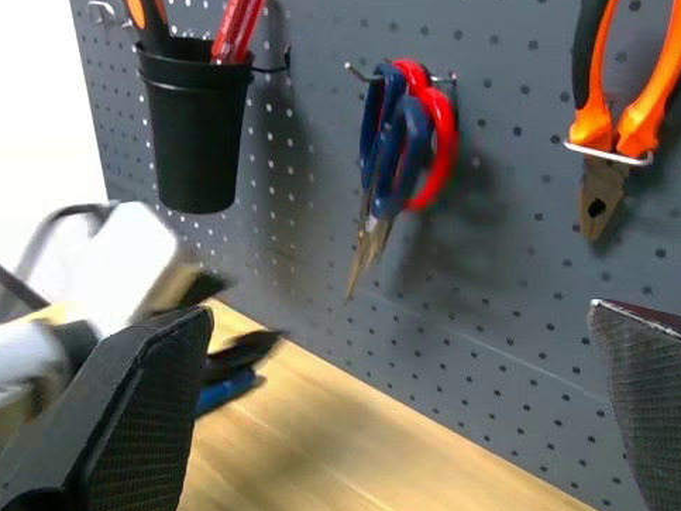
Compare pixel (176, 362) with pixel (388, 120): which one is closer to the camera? pixel (176, 362)
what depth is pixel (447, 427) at 0.499 m
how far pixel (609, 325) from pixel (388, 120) 0.275 m
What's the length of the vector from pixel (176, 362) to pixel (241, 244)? 0.510 m
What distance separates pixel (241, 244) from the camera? 0.588 m
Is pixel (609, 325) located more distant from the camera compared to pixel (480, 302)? nope
